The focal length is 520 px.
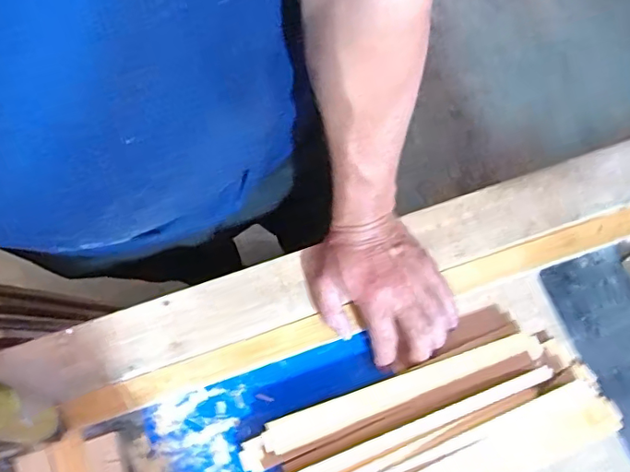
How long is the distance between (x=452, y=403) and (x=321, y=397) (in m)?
0.119

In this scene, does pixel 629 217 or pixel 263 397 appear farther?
pixel 629 217

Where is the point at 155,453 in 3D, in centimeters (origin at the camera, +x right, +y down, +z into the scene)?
(-14.7, 20.0, 46.5)

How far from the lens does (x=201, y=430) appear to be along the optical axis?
472 mm

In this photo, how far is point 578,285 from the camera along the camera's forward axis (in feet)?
1.718

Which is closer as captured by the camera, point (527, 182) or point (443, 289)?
point (443, 289)

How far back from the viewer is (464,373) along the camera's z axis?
18.43 inches

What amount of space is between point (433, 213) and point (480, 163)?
38.97 inches

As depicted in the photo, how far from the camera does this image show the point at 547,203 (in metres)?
0.534

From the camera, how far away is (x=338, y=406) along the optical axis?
0.464m

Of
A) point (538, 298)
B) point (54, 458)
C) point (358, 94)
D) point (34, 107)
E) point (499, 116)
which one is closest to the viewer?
point (34, 107)

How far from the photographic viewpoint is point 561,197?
1.757 feet

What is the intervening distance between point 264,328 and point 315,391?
7.6 cm

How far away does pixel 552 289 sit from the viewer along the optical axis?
1.737 ft

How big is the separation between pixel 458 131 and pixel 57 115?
1383 mm

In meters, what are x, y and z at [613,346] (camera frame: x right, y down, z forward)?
(0.286, 0.107, 0.503)

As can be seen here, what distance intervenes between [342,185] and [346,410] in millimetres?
201

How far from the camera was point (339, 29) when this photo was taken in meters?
0.325

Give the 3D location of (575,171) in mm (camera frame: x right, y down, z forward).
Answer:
(270, -66, 555)

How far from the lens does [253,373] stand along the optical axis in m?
0.494

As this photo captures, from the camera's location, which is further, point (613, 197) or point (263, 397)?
point (613, 197)

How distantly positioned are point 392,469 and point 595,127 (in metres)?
1.344

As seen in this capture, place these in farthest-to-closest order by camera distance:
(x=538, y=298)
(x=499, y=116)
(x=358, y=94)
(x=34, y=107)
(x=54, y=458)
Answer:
1. (x=499, y=116)
2. (x=538, y=298)
3. (x=54, y=458)
4. (x=358, y=94)
5. (x=34, y=107)
